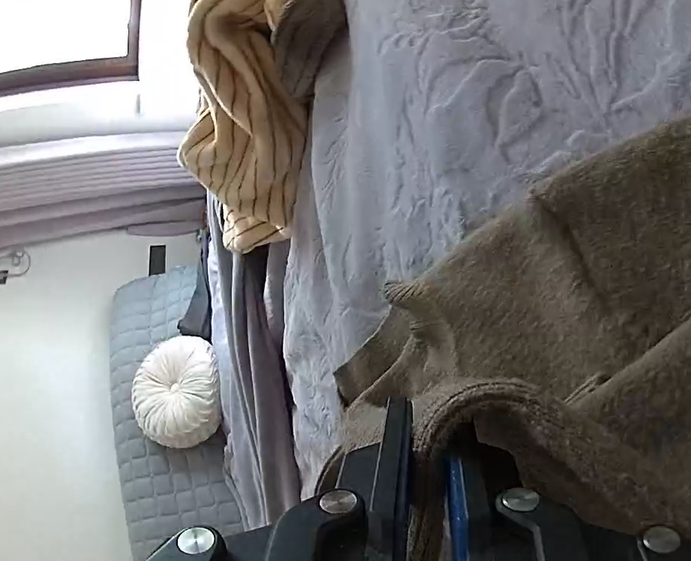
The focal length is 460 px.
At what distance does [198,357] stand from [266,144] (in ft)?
3.814

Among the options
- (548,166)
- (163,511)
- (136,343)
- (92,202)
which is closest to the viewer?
(548,166)

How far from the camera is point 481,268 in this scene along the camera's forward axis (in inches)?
6.57

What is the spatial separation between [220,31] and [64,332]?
1.906 metres

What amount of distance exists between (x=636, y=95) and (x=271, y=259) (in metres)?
0.547

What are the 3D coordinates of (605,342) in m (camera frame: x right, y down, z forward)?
(0.073, 0.018, 0.115)

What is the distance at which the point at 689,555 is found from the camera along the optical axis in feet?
0.161

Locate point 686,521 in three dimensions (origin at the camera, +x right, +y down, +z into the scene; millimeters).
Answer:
(83, 62, 80)

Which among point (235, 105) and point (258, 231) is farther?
point (258, 231)

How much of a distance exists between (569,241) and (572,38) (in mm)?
71

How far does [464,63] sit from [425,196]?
2.69 inches

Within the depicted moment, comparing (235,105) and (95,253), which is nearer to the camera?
(235,105)

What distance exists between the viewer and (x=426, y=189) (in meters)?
0.217

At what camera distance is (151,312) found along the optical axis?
1.722 m

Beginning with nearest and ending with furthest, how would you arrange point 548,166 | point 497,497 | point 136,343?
point 497,497 < point 548,166 < point 136,343

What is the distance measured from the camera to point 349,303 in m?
0.313

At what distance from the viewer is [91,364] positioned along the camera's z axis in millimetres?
1772

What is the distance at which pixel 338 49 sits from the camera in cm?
32.2

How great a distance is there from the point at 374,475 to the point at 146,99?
2.059 meters

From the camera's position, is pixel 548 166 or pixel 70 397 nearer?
pixel 548 166

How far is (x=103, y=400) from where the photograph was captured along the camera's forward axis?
1.705 meters

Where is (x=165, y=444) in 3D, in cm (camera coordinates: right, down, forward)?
(-60.5, 52.1, 136.3)

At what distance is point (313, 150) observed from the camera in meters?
0.359
